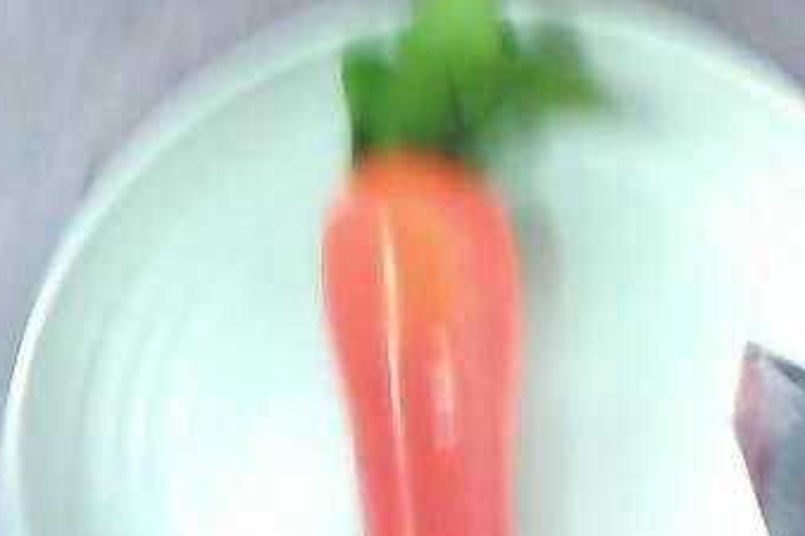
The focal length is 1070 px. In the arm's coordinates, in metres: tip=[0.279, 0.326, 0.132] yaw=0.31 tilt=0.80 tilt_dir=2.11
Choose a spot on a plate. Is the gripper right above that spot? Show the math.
Plate: pixel (160, 387)
Spot straight below the gripper: (460, 466)
Offset right in the image ≈ -0.076 m
Offset up in the image ≈ 0.023 m
Image right, in the arm's axes = (cos(yaw), sin(yaw)) = (cos(0.31), sin(0.31)) = (0.952, 0.305)
Image up, in the arm's axes = (-sin(yaw), cos(yaw)) = (-0.305, 0.952)
Move = offset right × image right + offset up × image up = -0.076 × (0.952, 0.305) + 0.023 × (-0.305, 0.952) = (-0.079, -0.001) m
Goal = tip + move = (0.279, 0.326) + (-0.079, -0.001) = (0.200, 0.325) m
Length of the move = √((-0.079)² + (-0.001)²) = 0.079 m
Lined up (within 0.02 m)? 0.079 ≥ 0.02, so no
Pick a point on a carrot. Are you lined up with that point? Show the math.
Carrot: pixel (425, 363)
Spot straight below the gripper: (460, 466)
Offset right in the image ≈ -0.006 m
Offset up in the image ≈ 0.019 m
Image right, in the arm's axes = (cos(yaw), sin(yaw)) = (cos(0.31), sin(0.31)) = (0.952, 0.305)
Image up, in the arm's axes = (-sin(yaw), cos(yaw)) = (-0.305, 0.952)
Move = offset right × image right + offset up × image up = -0.006 × (0.952, 0.305) + 0.019 × (-0.305, 0.952) = (-0.012, 0.016) m
Goal = tip + move = (0.279, 0.326) + (-0.012, 0.016) = (0.267, 0.342) m
Length of the move = √((-0.012)² + 0.016²) = 0.02000 m
Lined up (within 0.02 m)? 0.02000 ≥ 0.02, so no
